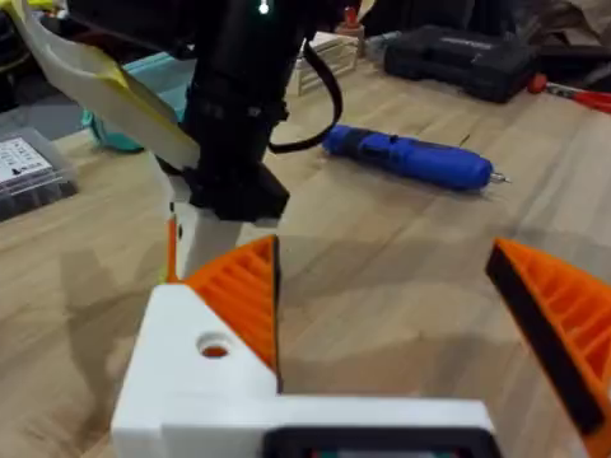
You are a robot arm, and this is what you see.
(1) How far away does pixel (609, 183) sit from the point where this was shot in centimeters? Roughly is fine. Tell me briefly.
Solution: The camera is separated from pixel (609, 183) by 60cm.
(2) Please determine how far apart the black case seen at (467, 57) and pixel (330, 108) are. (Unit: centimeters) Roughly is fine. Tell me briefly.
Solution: Pixel (330, 108) lies at a distance from the black case seen at (467, 57) of about 25cm.
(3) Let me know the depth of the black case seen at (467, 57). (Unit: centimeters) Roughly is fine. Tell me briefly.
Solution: From the viewpoint of this photo, the black case seen at (467, 57) is 80cm away.
